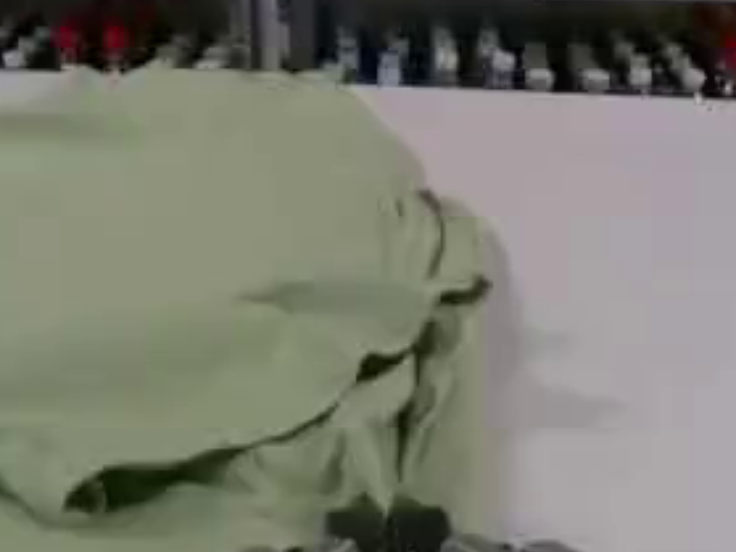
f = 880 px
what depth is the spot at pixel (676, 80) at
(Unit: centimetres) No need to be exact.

128 cm

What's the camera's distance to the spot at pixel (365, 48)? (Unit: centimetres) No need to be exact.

142 cm

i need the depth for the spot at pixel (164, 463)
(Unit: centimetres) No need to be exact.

26 cm

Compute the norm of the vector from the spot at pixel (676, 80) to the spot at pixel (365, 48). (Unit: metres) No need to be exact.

0.48 m

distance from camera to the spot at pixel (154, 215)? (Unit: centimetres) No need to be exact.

41 cm

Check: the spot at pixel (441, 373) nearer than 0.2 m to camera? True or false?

false

